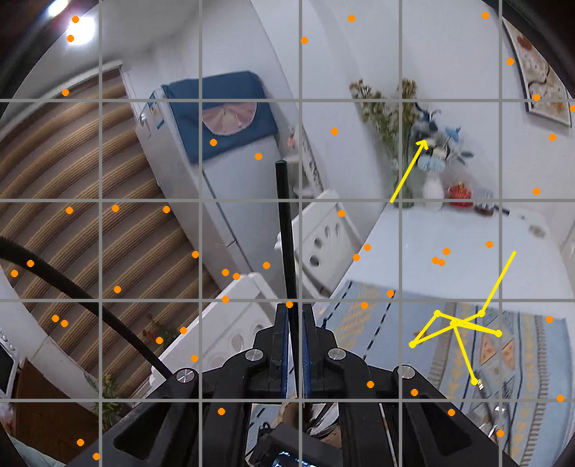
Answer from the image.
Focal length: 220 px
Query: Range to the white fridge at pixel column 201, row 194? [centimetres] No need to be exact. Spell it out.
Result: eighty-four centimetres
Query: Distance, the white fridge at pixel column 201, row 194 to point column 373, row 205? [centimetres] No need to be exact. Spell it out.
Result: seventy centimetres
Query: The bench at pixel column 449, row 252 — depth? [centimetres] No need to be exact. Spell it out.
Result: fifty-three centimetres
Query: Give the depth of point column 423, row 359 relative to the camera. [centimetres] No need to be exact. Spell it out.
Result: thirty-three centimetres
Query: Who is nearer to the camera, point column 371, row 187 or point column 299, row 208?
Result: point column 371, row 187
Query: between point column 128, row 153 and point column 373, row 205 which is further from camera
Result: point column 128, row 153
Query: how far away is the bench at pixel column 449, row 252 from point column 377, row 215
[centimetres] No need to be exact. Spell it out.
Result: thirty-six centimetres
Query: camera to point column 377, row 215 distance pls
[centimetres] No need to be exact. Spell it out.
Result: eighty-four centimetres
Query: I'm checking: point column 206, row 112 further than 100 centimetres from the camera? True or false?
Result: false
